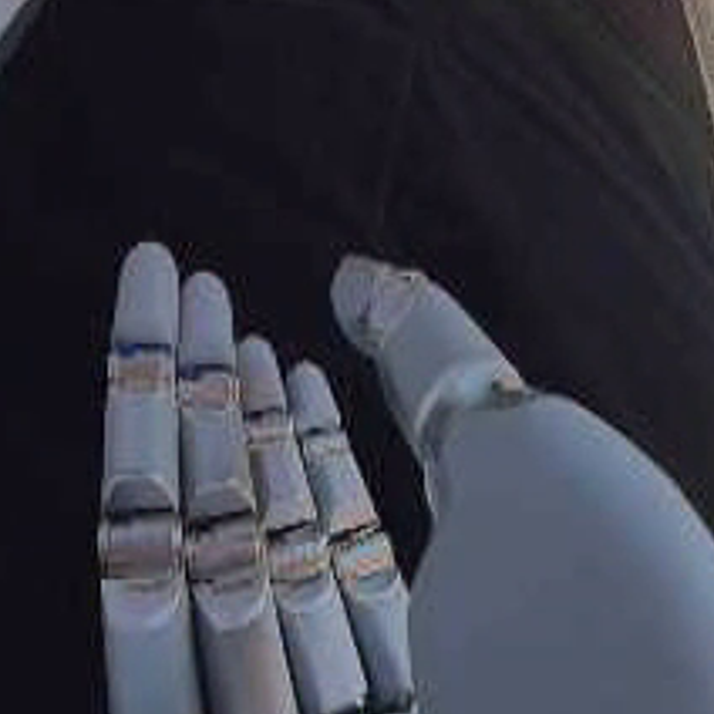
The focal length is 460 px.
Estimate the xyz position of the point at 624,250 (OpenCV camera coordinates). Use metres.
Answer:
(0.668, -0.238, 1.026)

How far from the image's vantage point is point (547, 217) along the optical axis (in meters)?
0.918

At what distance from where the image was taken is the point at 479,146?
34.35 inches

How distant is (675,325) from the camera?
1.058 meters

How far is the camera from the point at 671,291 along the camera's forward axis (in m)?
1.090

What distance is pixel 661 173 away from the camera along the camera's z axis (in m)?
1.230

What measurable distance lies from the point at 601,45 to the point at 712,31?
126.4 cm

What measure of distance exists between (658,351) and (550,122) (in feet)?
1.773

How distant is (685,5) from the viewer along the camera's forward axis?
1.905 metres

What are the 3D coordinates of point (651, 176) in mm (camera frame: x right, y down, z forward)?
(879, -483, 1190)

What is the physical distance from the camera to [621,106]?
121.0cm

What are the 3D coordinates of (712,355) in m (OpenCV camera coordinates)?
(1.072, -0.039, 1.118)

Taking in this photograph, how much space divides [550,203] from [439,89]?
0.317 metres

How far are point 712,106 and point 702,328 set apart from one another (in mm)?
1247

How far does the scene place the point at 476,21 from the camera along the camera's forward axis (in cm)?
96.5

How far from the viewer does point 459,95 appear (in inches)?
34.59
